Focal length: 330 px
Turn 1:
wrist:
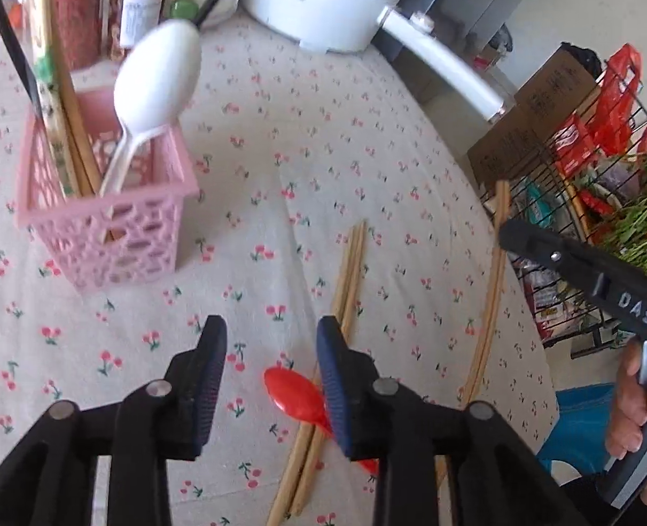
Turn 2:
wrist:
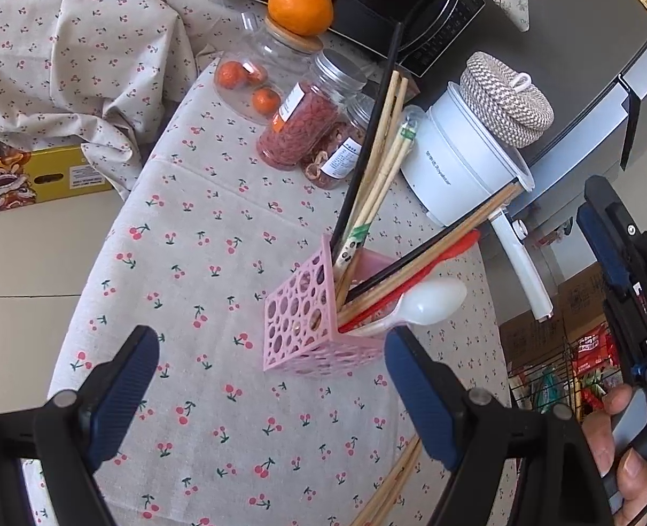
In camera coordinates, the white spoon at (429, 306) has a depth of 0.220 m.
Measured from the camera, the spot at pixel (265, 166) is 0.366 m away.
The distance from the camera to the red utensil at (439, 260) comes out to 0.226 m.
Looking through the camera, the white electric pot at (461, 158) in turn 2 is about 0.456 m away.
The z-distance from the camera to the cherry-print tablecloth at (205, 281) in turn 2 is 0.260 m.
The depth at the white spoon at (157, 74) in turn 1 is 0.101 m.
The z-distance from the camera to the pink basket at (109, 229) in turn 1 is 0.120 m.
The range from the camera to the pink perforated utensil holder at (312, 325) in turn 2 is 0.211 m.
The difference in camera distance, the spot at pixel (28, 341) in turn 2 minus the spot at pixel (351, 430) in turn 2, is 0.075 m.
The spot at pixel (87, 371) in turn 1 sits 0.149 m from the camera.
